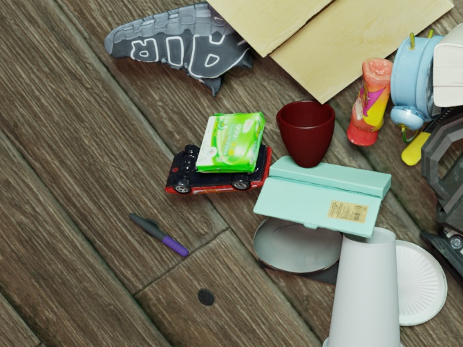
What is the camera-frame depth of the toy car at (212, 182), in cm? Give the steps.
Edge pixels: (170, 169), (268, 170)
Physical span parallel to the image plane ≈ 16.4 cm
Span in the image = √((268 − 170)² + (170 − 169)²) = 98 px
Focal length ≈ 630 px
Depth = focal length × physical span / span in the image = 630 × 16.4 / 98 = 105.4 cm
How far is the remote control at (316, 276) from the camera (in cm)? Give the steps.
Edge pixels: (258, 263), (338, 265)
Physical span parallel to the image plane ≈ 13.8 cm
Span in the image = √((338 − 258)² + (265 − 263)²) = 80 px
Depth = focal length × physical span / span in the image = 630 × 13.8 / 80 = 108.7 cm
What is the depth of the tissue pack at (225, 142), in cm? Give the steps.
Edge pixels: (201, 142), (261, 142)
Physical span parallel to the image plane ≈ 9.6 cm
Span in the image = 261 − 201 = 60 px
Depth = focal length × physical span / span in the image = 630 × 9.6 / 60 = 100.8 cm
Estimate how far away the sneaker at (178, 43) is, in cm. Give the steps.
Edge pixels: (132, 21), (251, 67)
Physical span parallel to the image plane ≈ 20.2 cm
Span in the image = √((251 − 132)² + (67 − 21)²) = 128 px
Depth = focal length × physical span / span in the image = 630 × 20.2 / 128 = 99.4 cm
